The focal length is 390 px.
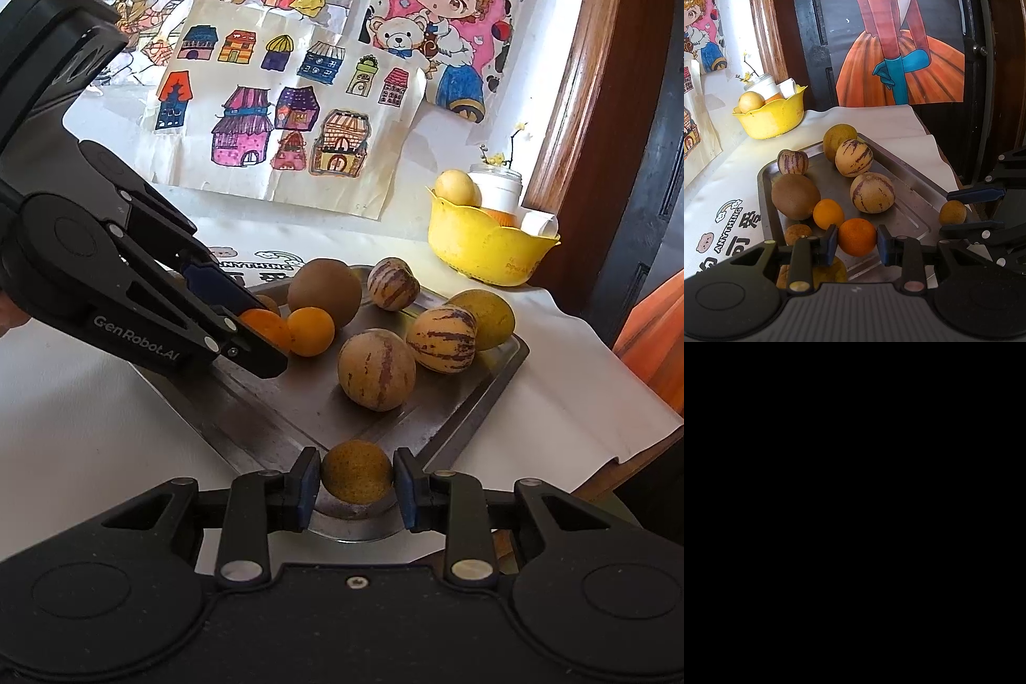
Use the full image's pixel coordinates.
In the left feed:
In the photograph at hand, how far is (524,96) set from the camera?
1.783 feet

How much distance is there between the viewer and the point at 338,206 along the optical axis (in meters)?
0.559

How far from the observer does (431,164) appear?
57.5 centimetres

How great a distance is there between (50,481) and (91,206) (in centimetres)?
11.9

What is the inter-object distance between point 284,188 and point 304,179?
3.3cm

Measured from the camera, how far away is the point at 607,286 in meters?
0.659

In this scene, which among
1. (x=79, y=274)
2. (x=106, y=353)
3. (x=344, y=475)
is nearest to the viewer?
(x=79, y=274)

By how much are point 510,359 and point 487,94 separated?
49.0 centimetres

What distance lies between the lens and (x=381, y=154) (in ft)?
1.757

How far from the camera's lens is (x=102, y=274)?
0.337ft

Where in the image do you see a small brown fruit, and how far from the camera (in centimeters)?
[358, 469], 13.1 centimeters

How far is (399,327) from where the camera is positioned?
34.1 cm

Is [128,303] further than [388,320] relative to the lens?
No

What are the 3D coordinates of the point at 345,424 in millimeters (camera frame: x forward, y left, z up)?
(218, -2, -46)

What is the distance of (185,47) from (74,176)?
0.377 m

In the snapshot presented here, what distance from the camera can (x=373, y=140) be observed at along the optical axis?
51.7cm

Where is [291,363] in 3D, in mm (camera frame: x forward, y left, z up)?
(258, 33, -14)

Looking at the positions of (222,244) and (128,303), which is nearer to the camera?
(128,303)
